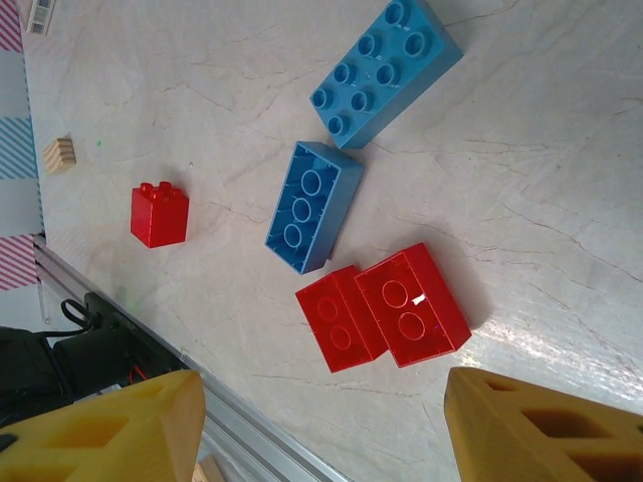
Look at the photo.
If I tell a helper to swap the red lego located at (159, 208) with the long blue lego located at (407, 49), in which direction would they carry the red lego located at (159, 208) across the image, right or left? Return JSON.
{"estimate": "right"}
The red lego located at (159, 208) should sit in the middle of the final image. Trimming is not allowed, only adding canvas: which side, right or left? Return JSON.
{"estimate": "left"}
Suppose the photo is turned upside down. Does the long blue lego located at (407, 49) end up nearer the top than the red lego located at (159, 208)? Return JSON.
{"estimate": "no"}
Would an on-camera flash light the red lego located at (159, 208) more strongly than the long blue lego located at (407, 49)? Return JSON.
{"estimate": "no"}
